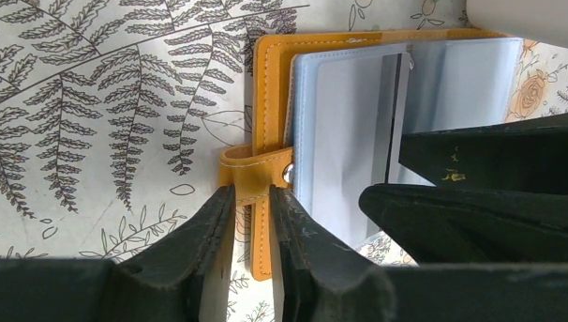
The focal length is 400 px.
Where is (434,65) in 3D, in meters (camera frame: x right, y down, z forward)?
(0.068, -0.043, 0.184)

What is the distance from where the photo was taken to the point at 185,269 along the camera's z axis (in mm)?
73

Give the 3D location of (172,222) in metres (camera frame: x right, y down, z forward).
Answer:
(-0.042, 0.023, 0.151)

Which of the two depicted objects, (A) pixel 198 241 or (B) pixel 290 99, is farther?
(B) pixel 290 99

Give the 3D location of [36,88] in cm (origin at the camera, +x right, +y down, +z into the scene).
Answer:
(-7.2, -2.1, 11.2)

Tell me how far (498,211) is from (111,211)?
0.127m

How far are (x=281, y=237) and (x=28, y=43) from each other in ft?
0.289

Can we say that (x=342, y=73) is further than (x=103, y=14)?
Yes

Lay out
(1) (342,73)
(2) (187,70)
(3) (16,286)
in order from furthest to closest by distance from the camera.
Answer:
(1) (342,73) → (2) (187,70) → (3) (16,286)

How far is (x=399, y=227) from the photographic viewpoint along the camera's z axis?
15.8 cm

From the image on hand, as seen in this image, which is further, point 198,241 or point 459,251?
point 459,251

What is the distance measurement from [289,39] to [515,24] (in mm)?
101

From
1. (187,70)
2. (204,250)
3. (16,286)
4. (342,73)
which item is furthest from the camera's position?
(342,73)

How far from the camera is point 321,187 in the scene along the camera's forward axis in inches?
6.65

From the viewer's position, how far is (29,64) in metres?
0.109

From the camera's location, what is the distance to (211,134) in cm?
14.7

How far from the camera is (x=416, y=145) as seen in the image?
0.615 feet

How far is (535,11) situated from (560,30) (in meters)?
0.012

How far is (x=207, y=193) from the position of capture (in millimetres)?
155

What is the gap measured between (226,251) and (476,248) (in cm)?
8.6

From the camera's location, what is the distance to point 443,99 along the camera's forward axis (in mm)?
194

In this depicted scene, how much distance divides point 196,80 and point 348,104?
62 millimetres

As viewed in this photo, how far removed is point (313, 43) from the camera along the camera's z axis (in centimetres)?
15.1
